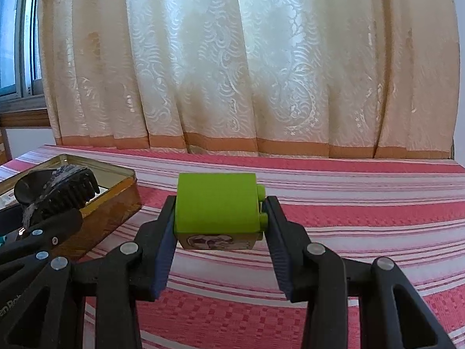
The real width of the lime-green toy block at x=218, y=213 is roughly 38 mm.
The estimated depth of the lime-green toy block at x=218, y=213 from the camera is 103 mm.
